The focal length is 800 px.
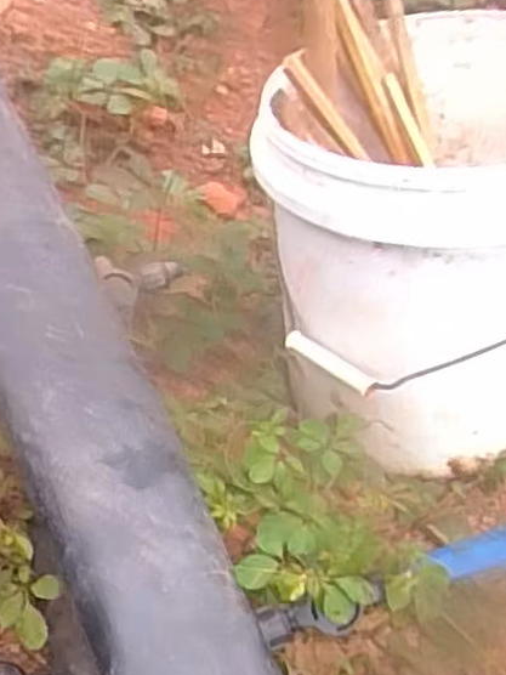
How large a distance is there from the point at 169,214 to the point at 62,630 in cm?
35.1

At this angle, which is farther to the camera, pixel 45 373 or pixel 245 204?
pixel 245 204

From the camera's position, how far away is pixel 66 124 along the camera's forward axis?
0.87m

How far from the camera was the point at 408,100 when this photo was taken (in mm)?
678

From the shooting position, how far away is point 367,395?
0.56 meters

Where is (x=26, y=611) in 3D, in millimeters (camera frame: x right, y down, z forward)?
(-132, 158, 437)

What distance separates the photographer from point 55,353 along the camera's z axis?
49.8 cm

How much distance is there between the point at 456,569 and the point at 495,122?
15.09 inches

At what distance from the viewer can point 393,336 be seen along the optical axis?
54.2 centimetres

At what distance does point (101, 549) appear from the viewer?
0.43 metres

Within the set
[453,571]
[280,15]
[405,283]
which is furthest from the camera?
[280,15]

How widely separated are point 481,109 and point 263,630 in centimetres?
45.9

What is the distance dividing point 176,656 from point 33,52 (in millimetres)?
688

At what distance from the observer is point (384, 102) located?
0.65 metres

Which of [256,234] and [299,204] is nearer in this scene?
[299,204]

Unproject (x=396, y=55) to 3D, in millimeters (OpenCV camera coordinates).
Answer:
(107, -209, 670)

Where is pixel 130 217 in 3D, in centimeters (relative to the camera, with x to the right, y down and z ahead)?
(-10.0, -9.3, 66.7)

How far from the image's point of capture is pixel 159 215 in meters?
0.67

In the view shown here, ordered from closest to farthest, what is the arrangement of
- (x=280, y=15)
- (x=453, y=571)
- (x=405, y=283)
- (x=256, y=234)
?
1. (x=453, y=571)
2. (x=405, y=283)
3. (x=256, y=234)
4. (x=280, y=15)

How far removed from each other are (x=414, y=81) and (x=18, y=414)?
41.5 cm

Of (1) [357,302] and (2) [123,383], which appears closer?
(2) [123,383]

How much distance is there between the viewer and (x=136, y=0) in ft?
3.14

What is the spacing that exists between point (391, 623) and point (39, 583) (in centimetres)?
24.6
